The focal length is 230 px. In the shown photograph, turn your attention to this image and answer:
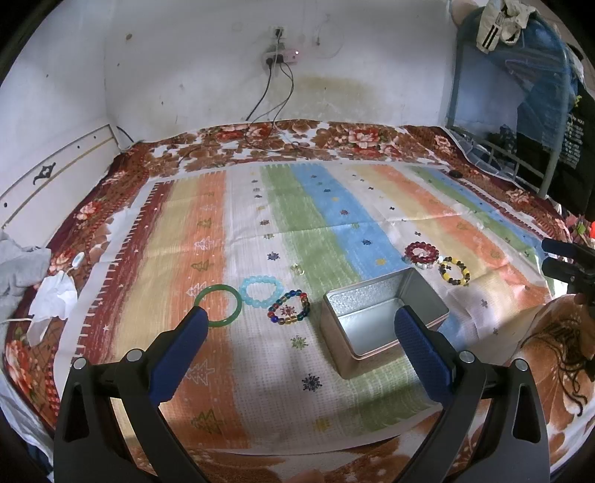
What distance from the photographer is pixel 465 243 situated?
47.6 cm

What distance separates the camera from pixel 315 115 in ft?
3.730

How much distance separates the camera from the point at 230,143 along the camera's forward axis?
0.966m

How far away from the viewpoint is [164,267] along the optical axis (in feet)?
1.239

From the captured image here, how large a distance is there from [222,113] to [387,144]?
2.962ft

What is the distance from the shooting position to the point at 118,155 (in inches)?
32.86

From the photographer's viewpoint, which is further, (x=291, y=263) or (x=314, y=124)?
(x=314, y=124)

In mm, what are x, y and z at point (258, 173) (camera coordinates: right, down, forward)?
(-144, -241, 732)

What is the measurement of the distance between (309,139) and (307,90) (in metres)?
0.326

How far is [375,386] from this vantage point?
238mm

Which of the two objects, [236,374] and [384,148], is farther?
[384,148]

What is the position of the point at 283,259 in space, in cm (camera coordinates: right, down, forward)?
(-3.3, 2.6, 41.8)

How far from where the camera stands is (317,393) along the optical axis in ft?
0.757

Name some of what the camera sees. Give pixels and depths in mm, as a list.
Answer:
- open silver tin (385, 320): 315 mm

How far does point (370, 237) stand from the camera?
0.480 metres

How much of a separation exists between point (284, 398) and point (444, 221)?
1.970ft

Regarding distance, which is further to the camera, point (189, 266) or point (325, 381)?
point (189, 266)

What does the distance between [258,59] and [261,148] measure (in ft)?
1.750
